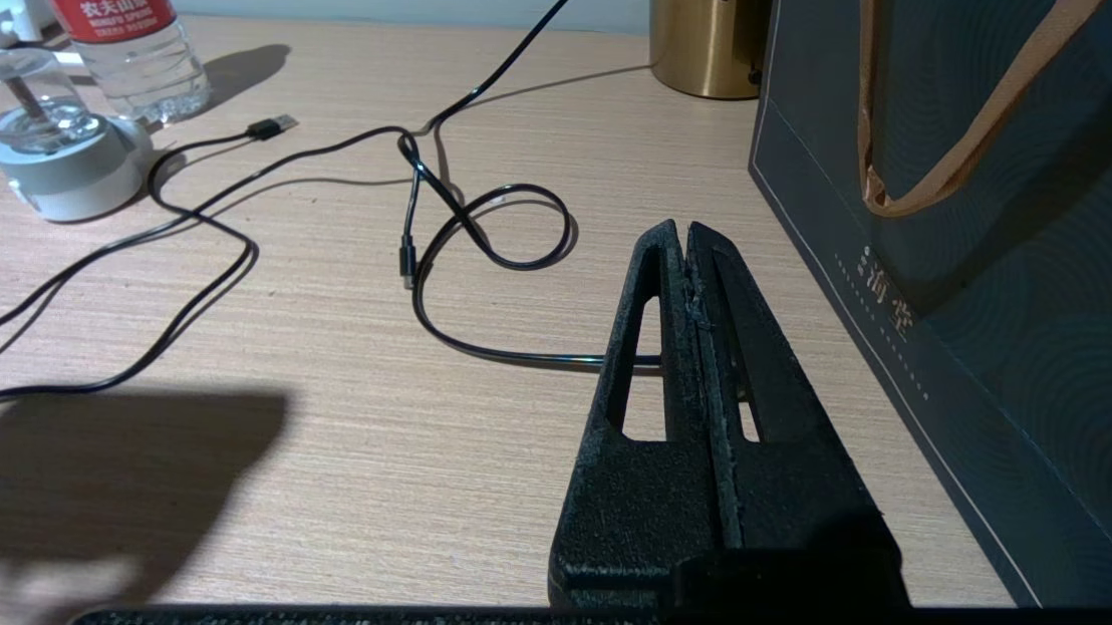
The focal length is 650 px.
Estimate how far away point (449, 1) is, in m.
0.563
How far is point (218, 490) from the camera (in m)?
0.247
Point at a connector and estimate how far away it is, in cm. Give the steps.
Location: (271, 126)
Edge pixels: (248, 136), (293, 118)
Apparent size = √((293 − 248)² + (136 − 118)²) = 48 px
True size ≈ 3.2 cm
Distance from the camera = focal length × true size / apparent size = 650 × 3.2 / 48 = 43.3 cm
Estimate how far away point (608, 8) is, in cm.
54.9
